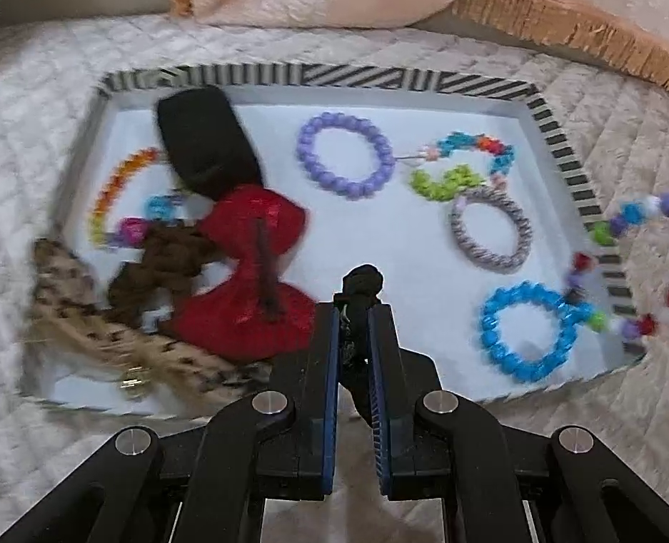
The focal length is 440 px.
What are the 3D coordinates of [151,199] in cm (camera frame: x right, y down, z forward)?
(-11.3, -4.2, 25.3)

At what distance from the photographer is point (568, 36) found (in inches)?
13.93

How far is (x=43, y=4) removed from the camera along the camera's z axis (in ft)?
1.184

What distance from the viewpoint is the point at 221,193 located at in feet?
0.770

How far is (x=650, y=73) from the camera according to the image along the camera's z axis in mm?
389

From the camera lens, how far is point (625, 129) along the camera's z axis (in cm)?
34.5

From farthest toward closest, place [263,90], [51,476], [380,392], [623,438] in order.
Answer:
[263,90]
[623,438]
[51,476]
[380,392]

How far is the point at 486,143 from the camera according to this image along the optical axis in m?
0.301

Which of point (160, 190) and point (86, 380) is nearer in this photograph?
point (86, 380)

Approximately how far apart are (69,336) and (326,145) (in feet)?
0.661

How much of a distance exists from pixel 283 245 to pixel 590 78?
380 millimetres

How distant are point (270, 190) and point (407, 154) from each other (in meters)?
0.105

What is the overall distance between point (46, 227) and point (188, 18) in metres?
0.280

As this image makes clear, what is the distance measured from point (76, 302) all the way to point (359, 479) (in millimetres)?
159

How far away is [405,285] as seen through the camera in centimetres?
24.8

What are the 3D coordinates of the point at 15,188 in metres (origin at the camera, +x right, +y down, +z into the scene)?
(-0.235, -0.052, 0.257)

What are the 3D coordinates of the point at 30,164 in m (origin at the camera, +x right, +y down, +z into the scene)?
(-0.231, -0.072, 0.268)

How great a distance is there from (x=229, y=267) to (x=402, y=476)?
0.189m

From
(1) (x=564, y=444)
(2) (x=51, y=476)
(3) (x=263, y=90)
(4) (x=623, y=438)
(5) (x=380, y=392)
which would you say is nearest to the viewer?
(1) (x=564, y=444)

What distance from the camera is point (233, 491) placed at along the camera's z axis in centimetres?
6.2

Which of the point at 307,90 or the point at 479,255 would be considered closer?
the point at 479,255

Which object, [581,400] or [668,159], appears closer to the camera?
[581,400]

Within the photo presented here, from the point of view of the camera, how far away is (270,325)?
0.206 metres
